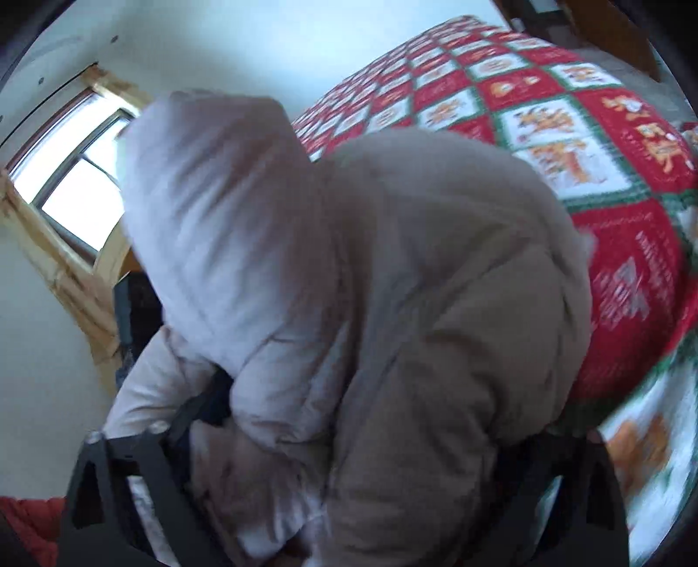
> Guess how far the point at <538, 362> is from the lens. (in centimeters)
9.1 centimeters.
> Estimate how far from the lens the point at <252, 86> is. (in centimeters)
162.0 centimeters.
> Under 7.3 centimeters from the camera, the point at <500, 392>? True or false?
False.
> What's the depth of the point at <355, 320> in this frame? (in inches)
5.9 inches.
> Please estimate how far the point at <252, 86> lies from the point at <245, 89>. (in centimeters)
7.2 centimeters.
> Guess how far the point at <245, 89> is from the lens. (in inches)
64.7 inches.
